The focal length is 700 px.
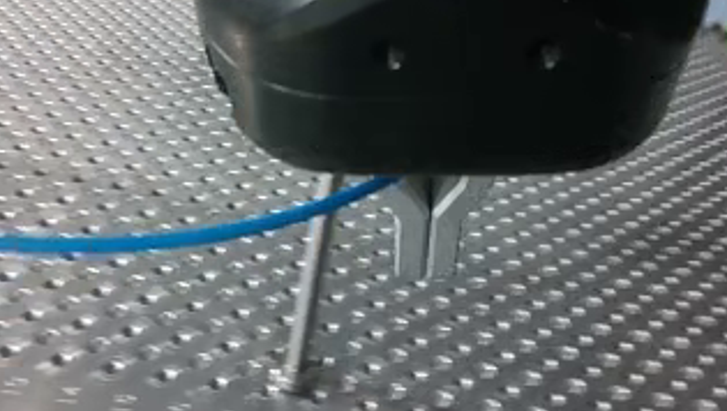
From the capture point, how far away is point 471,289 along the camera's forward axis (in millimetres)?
349

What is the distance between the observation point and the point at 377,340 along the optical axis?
309 mm

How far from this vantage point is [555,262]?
0.38 meters

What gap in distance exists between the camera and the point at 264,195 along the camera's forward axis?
0.39 meters

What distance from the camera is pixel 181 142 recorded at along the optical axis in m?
0.42

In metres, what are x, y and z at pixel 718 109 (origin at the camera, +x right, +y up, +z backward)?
(0.310, 0.083, -0.613)

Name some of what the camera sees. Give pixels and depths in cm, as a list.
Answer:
- thin metal post (303,294): 25.6 cm

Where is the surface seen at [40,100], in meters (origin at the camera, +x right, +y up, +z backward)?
(-0.196, 0.064, -0.432)

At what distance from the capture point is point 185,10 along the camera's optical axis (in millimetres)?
595

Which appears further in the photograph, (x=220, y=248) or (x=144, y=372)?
(x=220, y=248)

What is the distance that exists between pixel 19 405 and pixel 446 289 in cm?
19.1

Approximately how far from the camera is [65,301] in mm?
299

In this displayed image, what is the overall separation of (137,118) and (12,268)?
14.9 centimetres

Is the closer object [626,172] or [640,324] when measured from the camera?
[640,324]

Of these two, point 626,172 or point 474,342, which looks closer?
point 474,342

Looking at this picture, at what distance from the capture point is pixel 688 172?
501 millimetres

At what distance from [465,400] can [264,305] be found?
9.9 centimetres

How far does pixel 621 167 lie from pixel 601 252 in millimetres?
116
